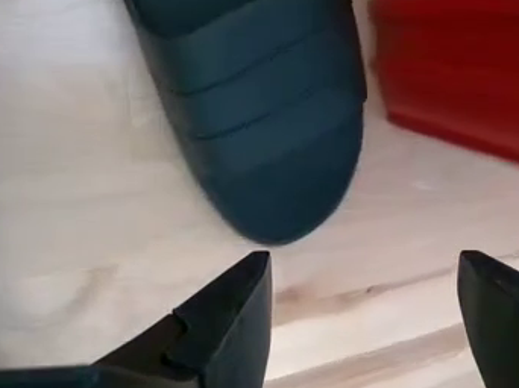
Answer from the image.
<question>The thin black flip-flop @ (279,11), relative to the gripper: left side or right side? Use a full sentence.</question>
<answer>To center on the thin black flip-flop @ (279,11), the arm must translate left.</answer>
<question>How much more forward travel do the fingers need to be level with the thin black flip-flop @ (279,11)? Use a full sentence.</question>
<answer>Projected onto the approach axis, the distance from the fingertips to the thin black flip-flop @ (279,11) comes to 9.8 centimetres.</answer>
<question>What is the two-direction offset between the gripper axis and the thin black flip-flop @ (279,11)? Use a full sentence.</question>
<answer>The in-plane displacement from the gripper axis to the thin black flip-flop @ (279,11) amounts to 2.6 centimetres to the left and 5.3 centimetres up.</answer>
